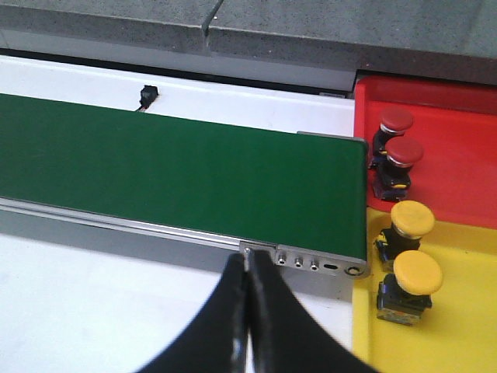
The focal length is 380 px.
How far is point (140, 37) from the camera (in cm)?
57.6
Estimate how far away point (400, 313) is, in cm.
34.0
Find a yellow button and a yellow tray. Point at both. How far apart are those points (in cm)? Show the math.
Yellow button: pixel (418, 273), depth ≈ 30.7 cm
Yellow tray: pixel (453, 338), depth ≈ 34.7 cm
Gap across the image ≈ 8.4 cm
Depth gap = 34.7 − 30.7 = 4.0 cm
Distance = √(gap across the image² + depth gap²) = √(8.4² + 4.0²) = 9.3 cm
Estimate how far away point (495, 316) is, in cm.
36.0
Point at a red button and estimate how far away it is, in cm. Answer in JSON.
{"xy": [404, 149], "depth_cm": 40.2}
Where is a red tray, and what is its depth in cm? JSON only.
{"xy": [454, 179], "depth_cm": 47.6}
